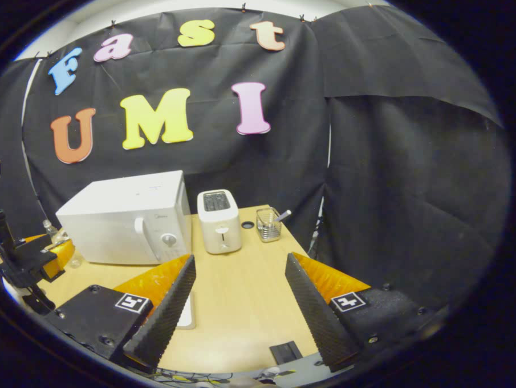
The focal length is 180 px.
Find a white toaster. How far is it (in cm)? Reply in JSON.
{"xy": [217, 208], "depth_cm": 55.7}
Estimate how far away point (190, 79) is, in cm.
70.9
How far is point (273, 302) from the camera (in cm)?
36.3
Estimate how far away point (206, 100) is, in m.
0.756
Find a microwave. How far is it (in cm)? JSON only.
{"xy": [124, 218], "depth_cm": 41.2}
